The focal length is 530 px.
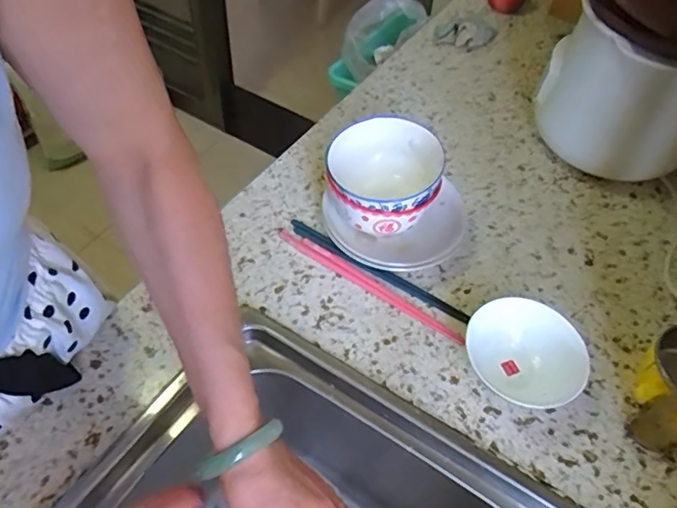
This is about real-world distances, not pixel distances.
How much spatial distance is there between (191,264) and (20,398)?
0.582 ft

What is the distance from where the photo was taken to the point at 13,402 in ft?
1.290

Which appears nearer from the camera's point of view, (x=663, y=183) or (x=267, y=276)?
(x=267, y=276)

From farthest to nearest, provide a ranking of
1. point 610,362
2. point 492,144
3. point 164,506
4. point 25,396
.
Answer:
point 492,144 > point 610,362 > point 25,396 > point 164,506

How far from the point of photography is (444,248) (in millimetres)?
616

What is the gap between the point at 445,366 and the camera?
1.767 feet

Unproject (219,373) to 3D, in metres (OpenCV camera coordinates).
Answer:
(-0.080, 0.081, 0.358)

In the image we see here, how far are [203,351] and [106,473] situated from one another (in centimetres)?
19.0

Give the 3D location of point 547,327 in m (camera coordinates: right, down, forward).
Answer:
(0.205, 0.072, 0.520)

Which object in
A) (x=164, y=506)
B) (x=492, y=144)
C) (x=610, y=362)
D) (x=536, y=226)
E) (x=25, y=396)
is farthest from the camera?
(x=492, y=144)

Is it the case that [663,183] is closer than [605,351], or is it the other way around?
[605,351]

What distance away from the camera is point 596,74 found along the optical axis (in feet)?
2.109

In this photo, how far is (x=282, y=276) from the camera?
0.591m

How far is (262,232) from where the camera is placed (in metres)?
0.629

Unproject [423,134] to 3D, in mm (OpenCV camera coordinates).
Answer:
(97, -135, 610)

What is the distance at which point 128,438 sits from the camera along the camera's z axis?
1.550ft

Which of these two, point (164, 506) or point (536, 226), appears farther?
point (536, 226)

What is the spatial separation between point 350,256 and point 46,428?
1.120 feet

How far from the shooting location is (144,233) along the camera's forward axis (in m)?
0.375

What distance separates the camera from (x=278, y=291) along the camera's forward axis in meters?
0.580

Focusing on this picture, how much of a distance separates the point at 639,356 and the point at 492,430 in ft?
0.617

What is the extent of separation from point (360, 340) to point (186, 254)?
0.797 feet

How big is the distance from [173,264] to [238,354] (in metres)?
0.076
